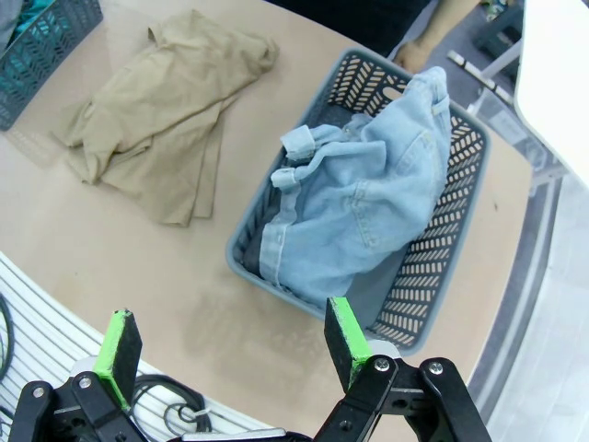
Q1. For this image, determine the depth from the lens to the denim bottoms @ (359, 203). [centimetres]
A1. 33.1 cm

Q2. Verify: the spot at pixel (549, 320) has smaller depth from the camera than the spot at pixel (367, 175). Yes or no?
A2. no

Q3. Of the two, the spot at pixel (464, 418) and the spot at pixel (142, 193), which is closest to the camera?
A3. the spot at pixel (464, 418)

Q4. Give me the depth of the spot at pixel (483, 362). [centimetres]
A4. 139.5 cm

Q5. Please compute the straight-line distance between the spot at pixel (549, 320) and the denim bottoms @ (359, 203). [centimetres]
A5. 158.8 cm

